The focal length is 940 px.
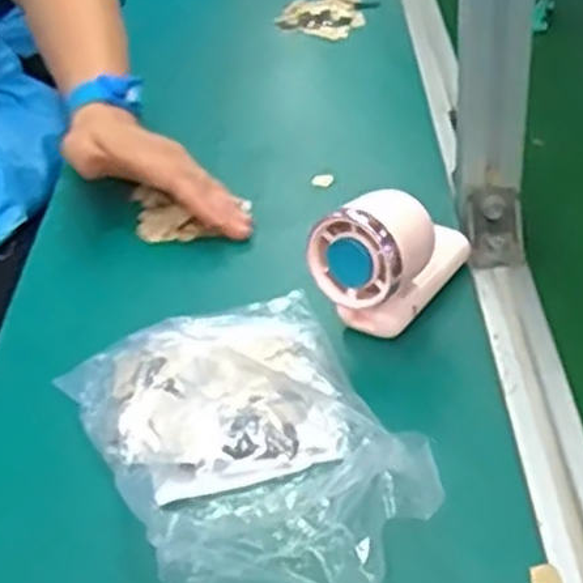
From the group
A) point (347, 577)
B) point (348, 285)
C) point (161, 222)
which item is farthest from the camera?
point (161, 222)

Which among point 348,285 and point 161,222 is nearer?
point 348,285

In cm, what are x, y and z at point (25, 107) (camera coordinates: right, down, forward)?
(-24.3, -16.9, 91.6)

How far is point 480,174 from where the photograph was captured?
2.022ft

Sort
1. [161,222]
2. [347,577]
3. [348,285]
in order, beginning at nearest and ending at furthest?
[347,577]
[348,285]
[161,222]

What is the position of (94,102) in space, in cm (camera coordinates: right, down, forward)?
(-14.4, -14.0, 72.9)

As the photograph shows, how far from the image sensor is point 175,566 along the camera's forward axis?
39.6 cm

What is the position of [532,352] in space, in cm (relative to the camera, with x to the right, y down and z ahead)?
(14.3, 3.6, 54.3)

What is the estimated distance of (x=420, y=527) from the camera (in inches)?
17.15

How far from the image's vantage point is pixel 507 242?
0.622 metres

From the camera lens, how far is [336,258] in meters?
0.529

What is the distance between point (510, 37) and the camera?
0.570m

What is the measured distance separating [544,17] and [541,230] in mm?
397

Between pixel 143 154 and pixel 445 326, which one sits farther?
pixel 143 154

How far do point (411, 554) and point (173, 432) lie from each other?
13.8 centimetres

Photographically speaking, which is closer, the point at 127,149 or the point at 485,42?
the point at 485,42

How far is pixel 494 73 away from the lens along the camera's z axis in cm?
58.3

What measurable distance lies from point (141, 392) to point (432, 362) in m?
0.165

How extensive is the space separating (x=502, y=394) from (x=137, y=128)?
13.59 inches

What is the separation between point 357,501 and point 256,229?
0.886 ft

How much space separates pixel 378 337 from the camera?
1.838ft

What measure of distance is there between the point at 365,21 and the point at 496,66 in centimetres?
41.2

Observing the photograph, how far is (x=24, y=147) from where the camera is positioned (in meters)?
0.891
